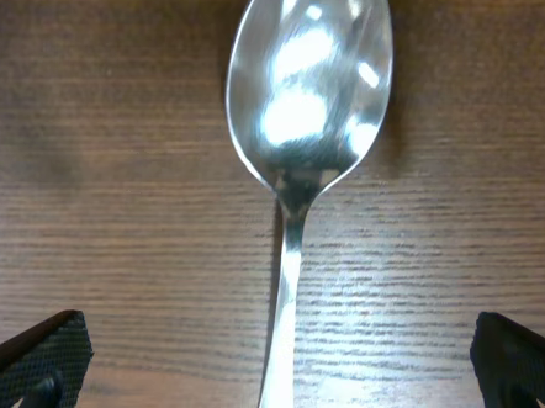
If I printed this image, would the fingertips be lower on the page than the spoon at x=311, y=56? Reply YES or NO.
YES
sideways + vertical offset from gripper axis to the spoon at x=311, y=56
right 0.8cm; up 6.0cm
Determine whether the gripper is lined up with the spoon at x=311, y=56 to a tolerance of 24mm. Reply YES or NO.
NO
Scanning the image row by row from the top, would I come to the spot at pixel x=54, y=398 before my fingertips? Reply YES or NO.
NO
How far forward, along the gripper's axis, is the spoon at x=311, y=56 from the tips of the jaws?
2.4cm
